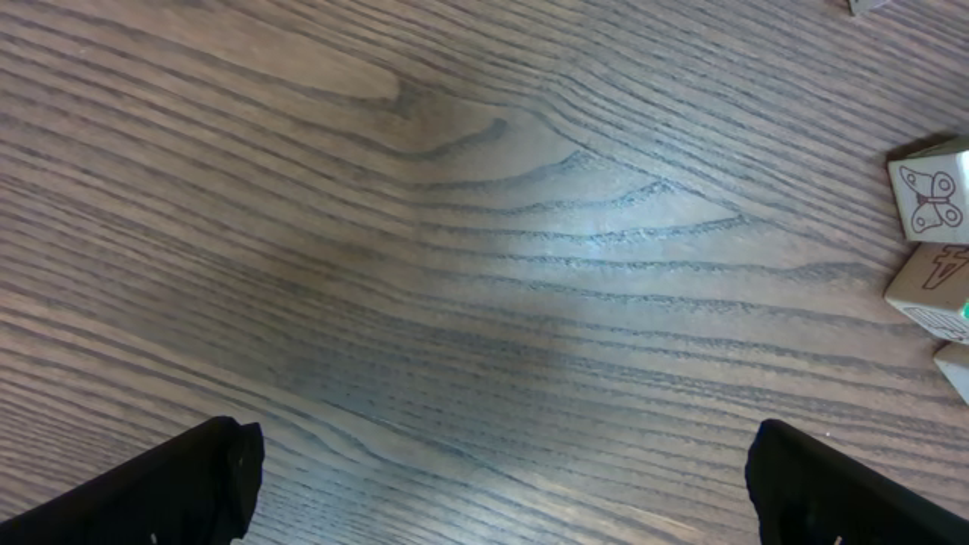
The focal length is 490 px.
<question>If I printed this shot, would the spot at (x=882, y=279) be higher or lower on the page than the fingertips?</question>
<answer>higher</answer>
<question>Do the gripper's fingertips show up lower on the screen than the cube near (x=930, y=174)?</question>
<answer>yes</answer>
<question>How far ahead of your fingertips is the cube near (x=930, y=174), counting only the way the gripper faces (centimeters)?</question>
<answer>9.0 centimeters</answer>
